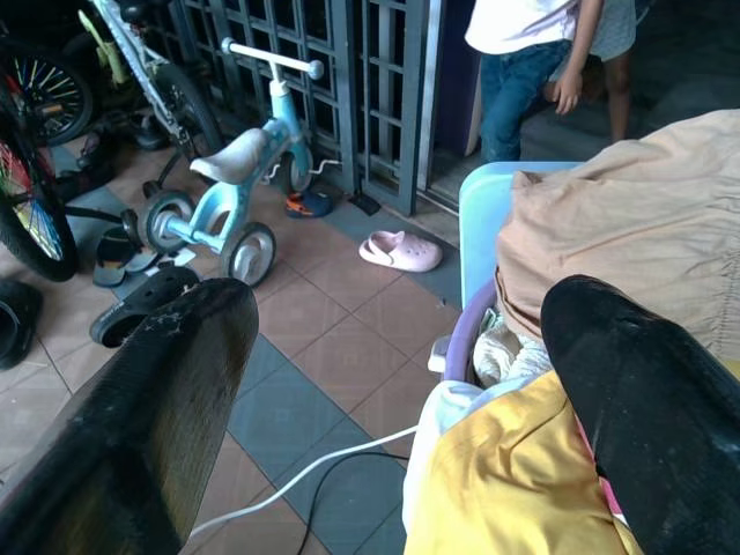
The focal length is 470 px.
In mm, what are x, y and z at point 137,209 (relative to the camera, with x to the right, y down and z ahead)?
(-713, -201, 1392)

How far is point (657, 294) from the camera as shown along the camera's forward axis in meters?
0.25

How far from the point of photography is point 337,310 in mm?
1118

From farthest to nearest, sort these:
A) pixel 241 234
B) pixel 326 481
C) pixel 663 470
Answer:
pixel 241 234 > pixel 326 481 > pixel 663 470

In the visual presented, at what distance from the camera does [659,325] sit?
72 millimetres

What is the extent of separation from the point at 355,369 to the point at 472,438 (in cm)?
76.2

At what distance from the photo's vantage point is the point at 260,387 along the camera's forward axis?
99.9 centimetres

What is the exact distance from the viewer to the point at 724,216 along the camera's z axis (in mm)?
249

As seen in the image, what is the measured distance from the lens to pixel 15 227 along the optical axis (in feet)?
3.26

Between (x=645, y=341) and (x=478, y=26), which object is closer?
(x=645, y=341)

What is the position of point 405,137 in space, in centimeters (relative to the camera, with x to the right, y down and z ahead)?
(7.7, -35.2, 117.6)

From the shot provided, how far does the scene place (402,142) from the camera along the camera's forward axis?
1.19 meters

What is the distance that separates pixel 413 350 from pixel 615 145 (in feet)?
2.48

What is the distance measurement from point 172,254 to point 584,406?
132.2 cm

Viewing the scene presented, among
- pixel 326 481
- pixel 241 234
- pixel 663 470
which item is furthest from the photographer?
pixel 241 234

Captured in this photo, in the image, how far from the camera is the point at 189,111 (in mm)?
1319

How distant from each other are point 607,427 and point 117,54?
6.275 ft

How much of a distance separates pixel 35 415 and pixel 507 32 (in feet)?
4.25

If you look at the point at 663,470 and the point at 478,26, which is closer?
the point at 663,470

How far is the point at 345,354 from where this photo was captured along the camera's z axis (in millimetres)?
1039

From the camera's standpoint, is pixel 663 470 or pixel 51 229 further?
pixel 51 229

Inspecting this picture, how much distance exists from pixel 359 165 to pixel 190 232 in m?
0.50

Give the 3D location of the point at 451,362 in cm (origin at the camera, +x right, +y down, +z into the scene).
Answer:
(5.5, 6.2, 33.6)
